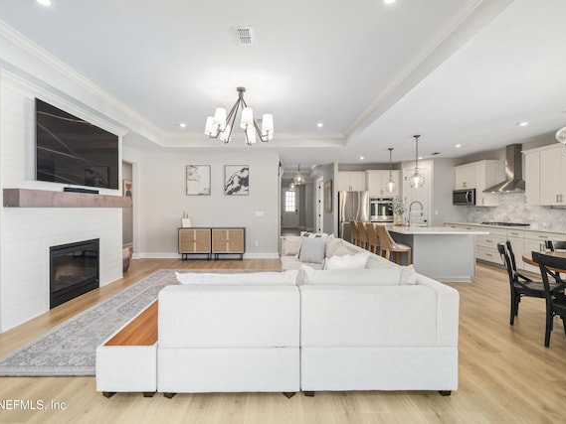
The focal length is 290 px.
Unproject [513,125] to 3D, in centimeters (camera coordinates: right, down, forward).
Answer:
(378, -142, 485)

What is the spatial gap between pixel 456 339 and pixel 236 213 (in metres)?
5.71

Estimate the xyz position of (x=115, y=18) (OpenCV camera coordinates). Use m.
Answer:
(-1.40, -1.62, 2.38)

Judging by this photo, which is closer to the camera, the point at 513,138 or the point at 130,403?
the point at 130,403

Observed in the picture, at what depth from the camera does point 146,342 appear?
73.6 inches

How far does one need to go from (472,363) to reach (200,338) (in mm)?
2193

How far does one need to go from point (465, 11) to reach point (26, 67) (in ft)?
13.2

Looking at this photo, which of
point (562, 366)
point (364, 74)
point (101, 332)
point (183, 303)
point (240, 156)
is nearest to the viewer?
point (183, 303)

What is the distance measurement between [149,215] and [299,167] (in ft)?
19.3

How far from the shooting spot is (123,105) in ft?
14.7

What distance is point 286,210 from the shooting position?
599 inches

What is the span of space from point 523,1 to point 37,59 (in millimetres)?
4223

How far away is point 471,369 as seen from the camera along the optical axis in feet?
7.57

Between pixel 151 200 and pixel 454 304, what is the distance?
22.1ft

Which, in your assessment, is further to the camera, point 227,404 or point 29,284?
point 29,284

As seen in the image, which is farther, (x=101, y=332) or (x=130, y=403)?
(x=101, y=332)

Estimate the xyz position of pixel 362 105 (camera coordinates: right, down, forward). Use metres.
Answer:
(1.24, -1.66, 4.56)

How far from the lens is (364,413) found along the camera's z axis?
180 cm

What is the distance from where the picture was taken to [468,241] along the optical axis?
507cm

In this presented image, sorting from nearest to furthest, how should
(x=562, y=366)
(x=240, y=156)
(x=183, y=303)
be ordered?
1. (x=183, y=303)
2. (x=562, y=366)
3. (x=240, y=156)

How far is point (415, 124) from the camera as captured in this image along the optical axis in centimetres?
473

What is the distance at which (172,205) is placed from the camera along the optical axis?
7011 mm

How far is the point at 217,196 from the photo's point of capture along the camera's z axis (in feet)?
23.2
